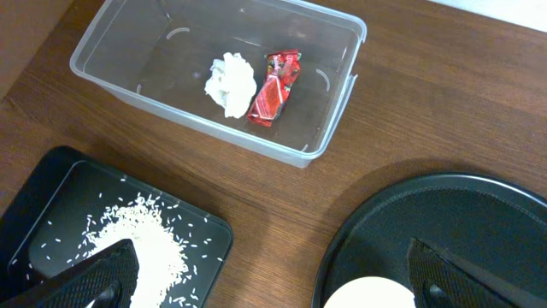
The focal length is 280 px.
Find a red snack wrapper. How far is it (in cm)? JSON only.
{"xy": [284, 61], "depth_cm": 39.7}
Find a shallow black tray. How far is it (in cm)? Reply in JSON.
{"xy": [466, 212], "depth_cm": 35.3}
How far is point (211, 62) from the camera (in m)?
0.432
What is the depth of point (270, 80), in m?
0.377
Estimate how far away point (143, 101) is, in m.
0.309
